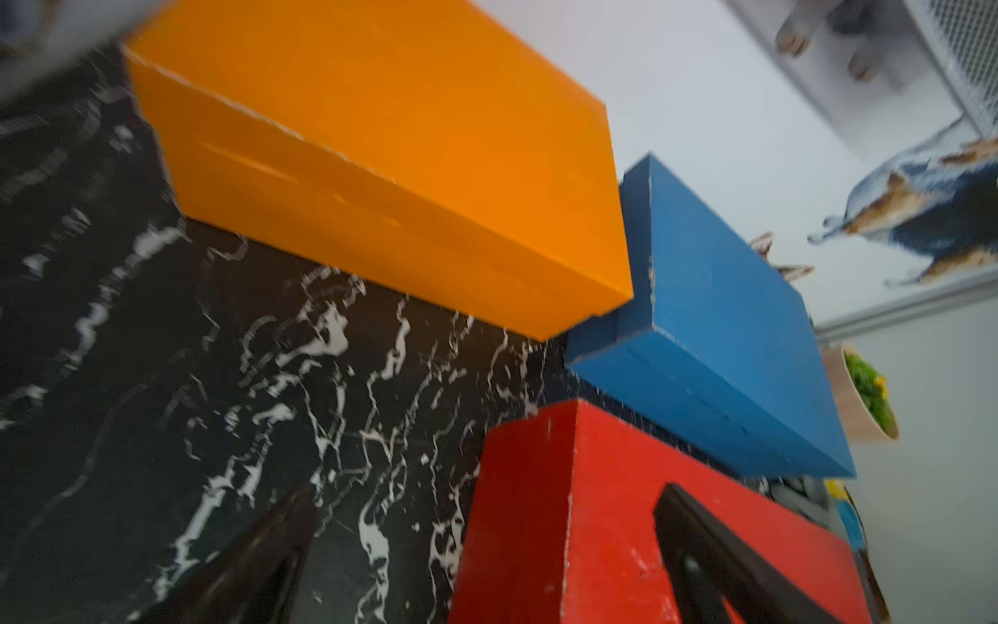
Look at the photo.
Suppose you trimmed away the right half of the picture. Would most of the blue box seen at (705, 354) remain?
no
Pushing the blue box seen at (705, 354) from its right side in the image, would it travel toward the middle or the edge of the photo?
the middle
